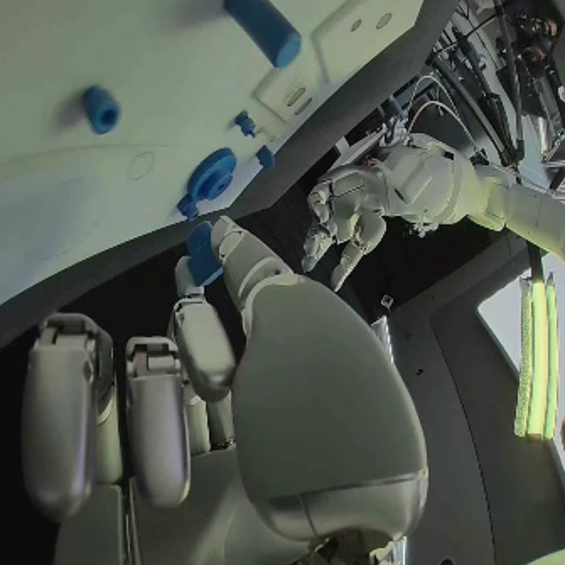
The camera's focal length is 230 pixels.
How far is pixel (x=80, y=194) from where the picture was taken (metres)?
0.102 m.

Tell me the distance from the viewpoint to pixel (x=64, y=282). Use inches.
6.2 in.

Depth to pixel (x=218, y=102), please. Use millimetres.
149 mm.

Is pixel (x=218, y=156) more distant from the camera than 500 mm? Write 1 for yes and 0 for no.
0

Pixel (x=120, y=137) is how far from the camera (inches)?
3.6 in.

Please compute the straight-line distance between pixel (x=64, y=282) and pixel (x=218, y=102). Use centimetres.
19.9 cm.

